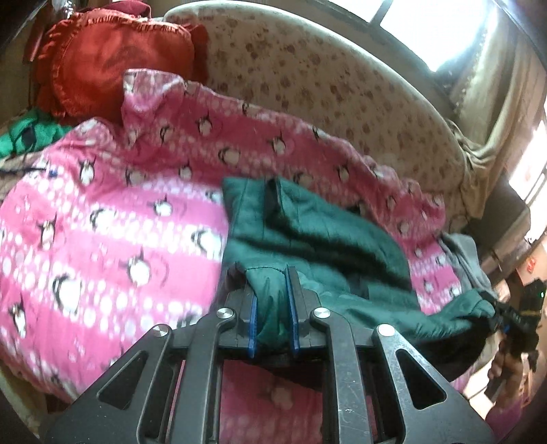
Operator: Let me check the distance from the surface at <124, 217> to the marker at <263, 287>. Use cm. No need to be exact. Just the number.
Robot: no marker in this image
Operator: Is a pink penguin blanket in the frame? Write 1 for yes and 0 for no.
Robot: 1
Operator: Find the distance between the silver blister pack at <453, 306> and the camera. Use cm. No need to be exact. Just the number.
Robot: not in this picture
